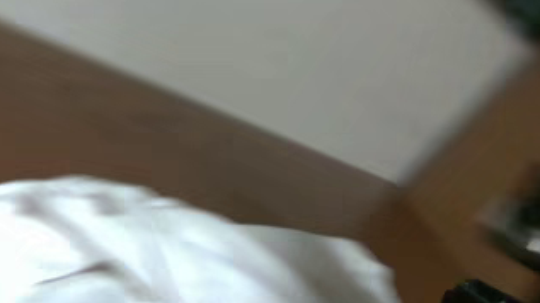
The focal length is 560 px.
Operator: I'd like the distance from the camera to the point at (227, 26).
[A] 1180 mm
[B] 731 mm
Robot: [B]
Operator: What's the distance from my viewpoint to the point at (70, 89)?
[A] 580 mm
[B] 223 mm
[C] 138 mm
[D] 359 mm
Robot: [A]
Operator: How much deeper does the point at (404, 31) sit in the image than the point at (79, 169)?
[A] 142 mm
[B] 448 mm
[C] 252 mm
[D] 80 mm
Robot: [B]
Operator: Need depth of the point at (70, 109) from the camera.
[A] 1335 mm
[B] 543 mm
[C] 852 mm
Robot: [B]
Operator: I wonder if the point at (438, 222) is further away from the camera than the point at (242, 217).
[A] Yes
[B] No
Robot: [A]
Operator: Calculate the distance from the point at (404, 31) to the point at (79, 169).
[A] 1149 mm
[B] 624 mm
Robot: [B]
